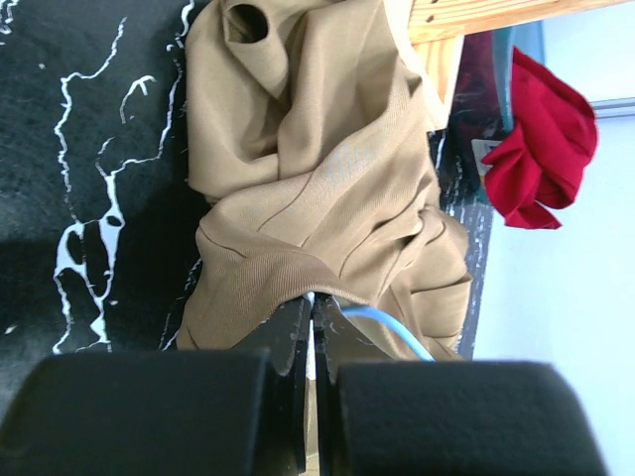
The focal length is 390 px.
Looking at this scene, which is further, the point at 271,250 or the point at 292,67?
the point at 292,67

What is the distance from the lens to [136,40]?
0.18 m

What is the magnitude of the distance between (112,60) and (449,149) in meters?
0.46

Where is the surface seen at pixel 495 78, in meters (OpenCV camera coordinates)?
(0.198, -0.183, 0.431)

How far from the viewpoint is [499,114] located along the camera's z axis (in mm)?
455

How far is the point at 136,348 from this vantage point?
189 mm

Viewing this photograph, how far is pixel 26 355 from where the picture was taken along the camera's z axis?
0.496 ft

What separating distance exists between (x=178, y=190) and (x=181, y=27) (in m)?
0.08

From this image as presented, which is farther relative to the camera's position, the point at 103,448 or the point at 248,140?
the point at 248,140

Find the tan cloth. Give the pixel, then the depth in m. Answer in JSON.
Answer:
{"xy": [327, 169], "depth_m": 0.219}

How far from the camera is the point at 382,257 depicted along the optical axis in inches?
11.49

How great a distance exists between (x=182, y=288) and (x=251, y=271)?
0.08 meters

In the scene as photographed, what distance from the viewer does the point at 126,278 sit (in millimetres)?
182

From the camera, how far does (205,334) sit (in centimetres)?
14.7

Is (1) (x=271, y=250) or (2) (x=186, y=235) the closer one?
(1) (x=271, y=250)

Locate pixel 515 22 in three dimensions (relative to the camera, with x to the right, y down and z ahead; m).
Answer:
(0.174, -0.194, 0.339)

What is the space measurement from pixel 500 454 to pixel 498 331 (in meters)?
0.83

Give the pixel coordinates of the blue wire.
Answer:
[401,331]

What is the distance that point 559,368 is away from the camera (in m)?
0.70
